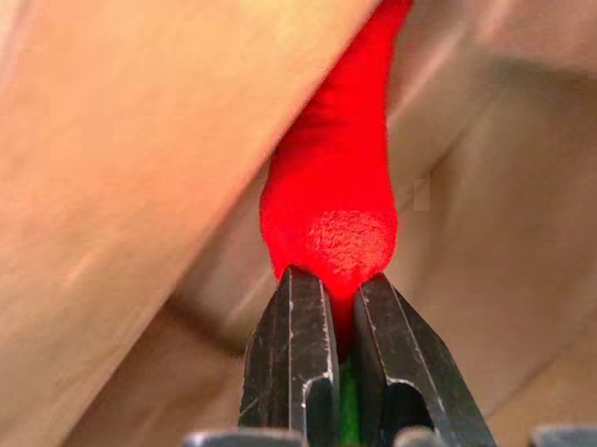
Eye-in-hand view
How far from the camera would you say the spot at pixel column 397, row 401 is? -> 63 mm.
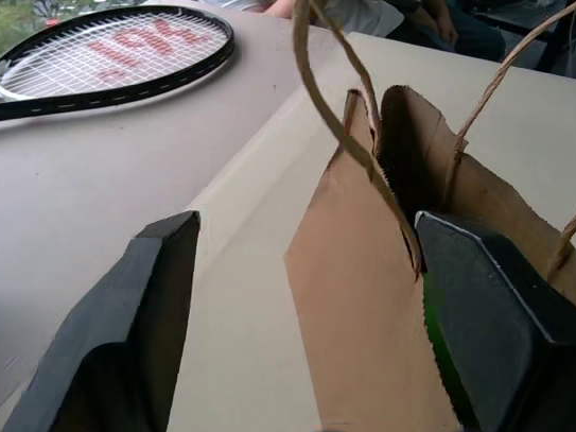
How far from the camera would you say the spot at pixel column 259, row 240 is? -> 325 mm.
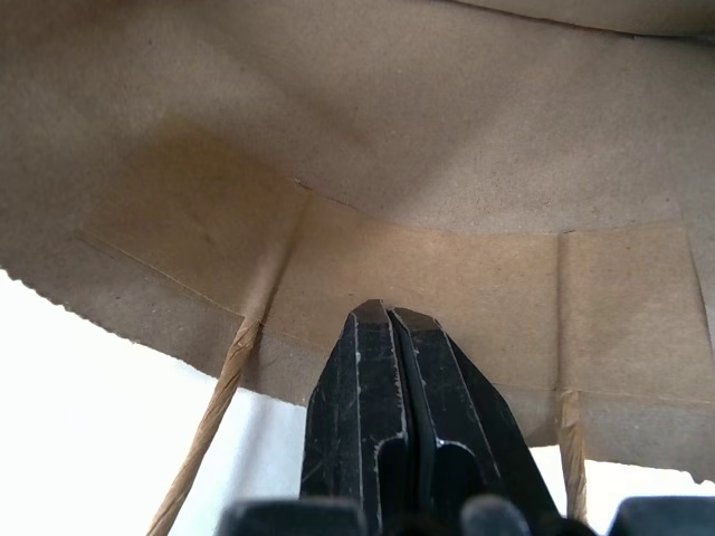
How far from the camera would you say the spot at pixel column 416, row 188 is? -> 125 mm.
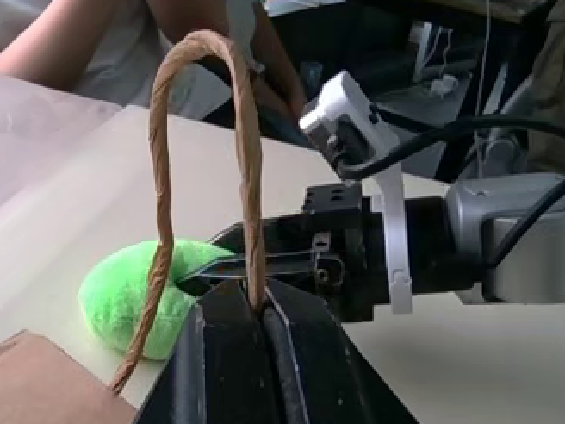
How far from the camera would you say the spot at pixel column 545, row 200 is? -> 296 mm.
